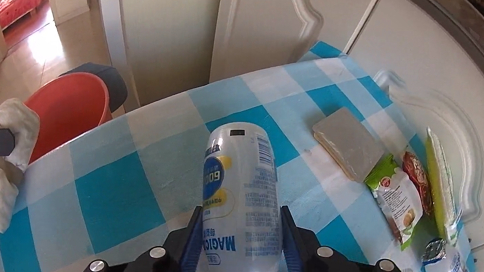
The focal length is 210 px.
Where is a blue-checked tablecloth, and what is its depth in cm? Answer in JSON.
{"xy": [116, 193], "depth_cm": 11.9}
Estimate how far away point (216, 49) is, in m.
0.603
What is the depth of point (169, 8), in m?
0.486
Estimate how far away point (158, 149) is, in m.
0.140
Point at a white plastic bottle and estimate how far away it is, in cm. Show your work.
Position in the image: (241, 193)
Opposite edges: (202, 214), (279, 211)
Size in pixels = √((279 - 202)² + (214 - 211)²) = 77 px
Actual size ≈ 3.7 cm
Distance = focal length × actual size / size in pixels = 210 × 3.7 / 77 = 10.1 cm
